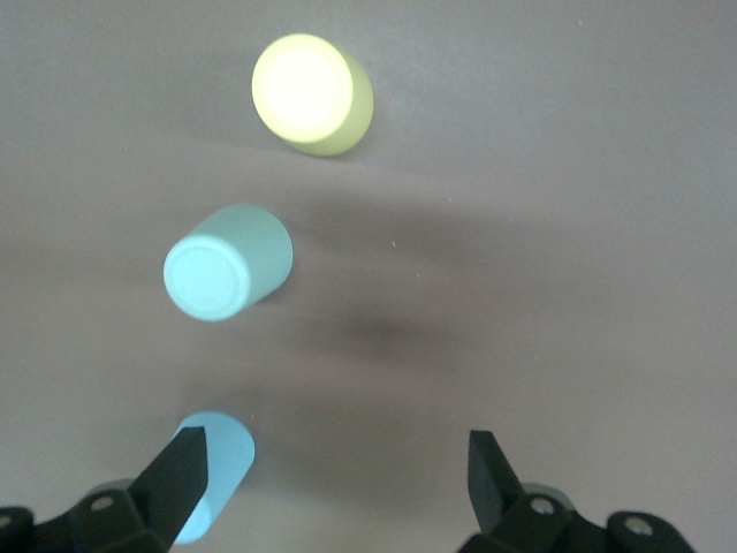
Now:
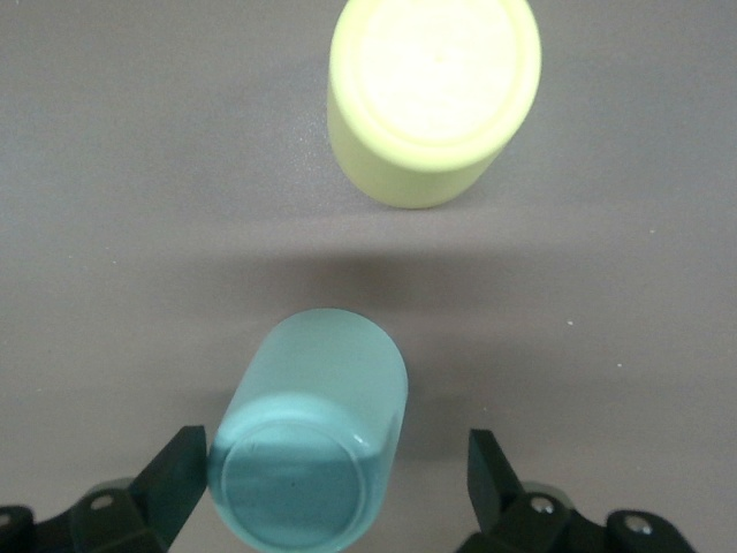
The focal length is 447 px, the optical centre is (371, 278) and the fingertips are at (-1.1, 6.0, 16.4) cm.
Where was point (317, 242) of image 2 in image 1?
[254, 162]
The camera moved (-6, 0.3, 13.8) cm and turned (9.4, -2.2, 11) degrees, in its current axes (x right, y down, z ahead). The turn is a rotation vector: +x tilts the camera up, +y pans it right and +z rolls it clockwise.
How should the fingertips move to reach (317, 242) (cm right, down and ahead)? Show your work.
In image 1: (254, 162)
Lens distortion: small
With the camera's turn undone = (254, 162) rotated by (-9.4, 2.2, -11) degrees = (262, 260)
Shift in x = 262 − 317 = -55 px
Pixels from centre = 262 − 371 = -109 px
Depth = (focal length × move right − pixels from centre × move ahead) ÷ shift = (447 × (-6) − (-109) × 13.8) ÷ (-55) = (-2682 − (-1504.2)) ÷ (-55) = -1177.8 ÷ (-55) = 21.4 cm
Right of the camera = (x − centre x) × depth ÷ focal length = (317 − 371) × 21.4 ÷ 447 = -2.6 cm
Down from the camera = (y − centre y) × depth ÷ focal length = (242 − 278) × 21.4 ÷ 447 = -1.7 cm
Offset = (right, down, depth) − fingertips = (-2.6, -1.7, 21.4) − (-1.1, 6.0, 16.4) = (-1.5, -7.7, 5.0) cm
Between the fingers? no
